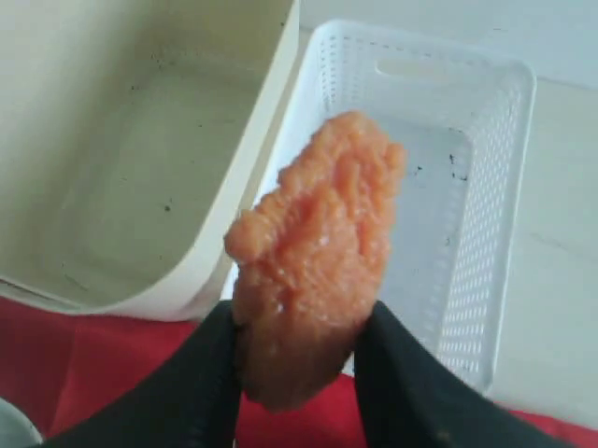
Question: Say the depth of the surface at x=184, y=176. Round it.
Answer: 0.37 meters.

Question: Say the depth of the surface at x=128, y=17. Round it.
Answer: 0.38 meters.

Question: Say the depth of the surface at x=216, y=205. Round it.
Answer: 0.23 meters.

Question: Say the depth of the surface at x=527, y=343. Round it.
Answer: 0.32 meters.

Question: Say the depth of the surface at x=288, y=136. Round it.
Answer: 0.29 meters.

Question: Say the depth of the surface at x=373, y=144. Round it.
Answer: 0.11 meters.

